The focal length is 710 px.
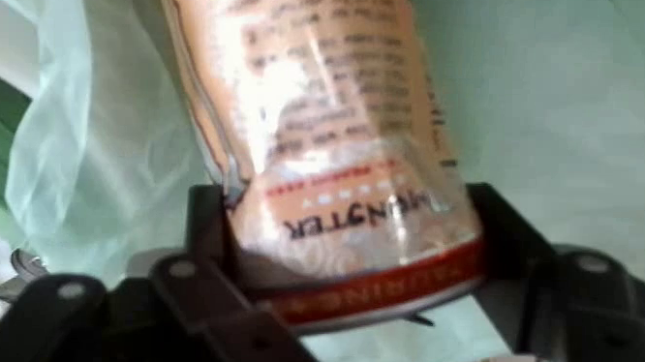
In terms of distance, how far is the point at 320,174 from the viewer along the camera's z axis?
137 millimetres

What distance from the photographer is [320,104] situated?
0.450 feet

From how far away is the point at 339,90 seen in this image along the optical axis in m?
0.138

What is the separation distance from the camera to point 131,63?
0.506ft

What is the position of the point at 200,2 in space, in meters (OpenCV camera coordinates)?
(-0.025, -0.037, 0.143)

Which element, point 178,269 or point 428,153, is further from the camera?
point 428,153

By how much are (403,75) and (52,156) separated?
7.5 cm

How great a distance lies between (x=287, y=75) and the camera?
13.8cm

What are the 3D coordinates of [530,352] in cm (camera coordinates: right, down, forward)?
(3.8, 3.2, 14.2)

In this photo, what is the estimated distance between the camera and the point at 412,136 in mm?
142

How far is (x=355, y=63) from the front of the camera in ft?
0.456

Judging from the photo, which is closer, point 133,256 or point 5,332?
point 5,332

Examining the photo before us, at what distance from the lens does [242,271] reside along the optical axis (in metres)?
0.140

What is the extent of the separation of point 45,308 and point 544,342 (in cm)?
8.1

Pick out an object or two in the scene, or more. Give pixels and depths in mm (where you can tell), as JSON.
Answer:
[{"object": "peach-coloured drink can", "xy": [308, 27], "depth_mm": 138}, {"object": "liner", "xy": [560, 75]}]

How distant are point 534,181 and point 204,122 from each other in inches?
4.19

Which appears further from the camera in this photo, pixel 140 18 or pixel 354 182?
pixel 140 18
